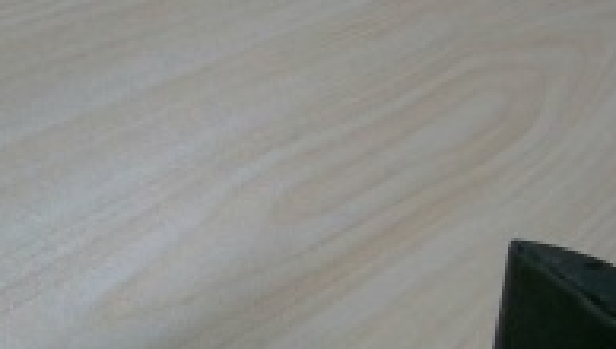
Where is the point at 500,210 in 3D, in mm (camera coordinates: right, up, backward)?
(52, -11, -206)

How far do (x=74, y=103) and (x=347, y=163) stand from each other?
0.073 meters

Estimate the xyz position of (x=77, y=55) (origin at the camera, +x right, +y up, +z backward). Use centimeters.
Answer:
(-5.7, 3.0, -16.5)

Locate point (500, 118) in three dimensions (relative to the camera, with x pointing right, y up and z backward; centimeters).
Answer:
(5.8, 1.7, -23.1)

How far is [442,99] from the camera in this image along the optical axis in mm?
223

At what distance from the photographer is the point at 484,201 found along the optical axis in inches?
8.07

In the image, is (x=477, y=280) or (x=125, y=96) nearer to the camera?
(x=125, y=96)

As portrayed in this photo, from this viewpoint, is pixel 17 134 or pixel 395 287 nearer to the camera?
pixel 17 134

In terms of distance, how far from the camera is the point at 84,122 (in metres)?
0.155

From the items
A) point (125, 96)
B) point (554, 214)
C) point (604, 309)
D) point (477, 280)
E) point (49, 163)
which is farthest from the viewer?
point (554, 214)

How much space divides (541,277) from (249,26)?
13.2cm

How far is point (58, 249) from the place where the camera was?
5.30 inches

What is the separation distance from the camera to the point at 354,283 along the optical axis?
0.167m

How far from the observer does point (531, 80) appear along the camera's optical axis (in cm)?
25.1

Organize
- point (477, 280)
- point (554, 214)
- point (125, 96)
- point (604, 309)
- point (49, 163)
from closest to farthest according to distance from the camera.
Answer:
1. point (604, 309)
2. point (49, 163)
3. point (125, 96)
4. point (477, 280)
5. point (554, 214)

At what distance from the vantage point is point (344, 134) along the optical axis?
19.4cm

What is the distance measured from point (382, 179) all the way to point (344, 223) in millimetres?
21

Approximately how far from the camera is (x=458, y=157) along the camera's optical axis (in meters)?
0.211

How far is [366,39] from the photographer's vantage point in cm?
22.2

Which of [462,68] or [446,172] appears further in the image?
[462,68]

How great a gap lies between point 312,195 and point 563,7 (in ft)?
0.537

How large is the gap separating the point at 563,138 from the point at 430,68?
50 mm

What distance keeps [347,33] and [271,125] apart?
0.171 ft
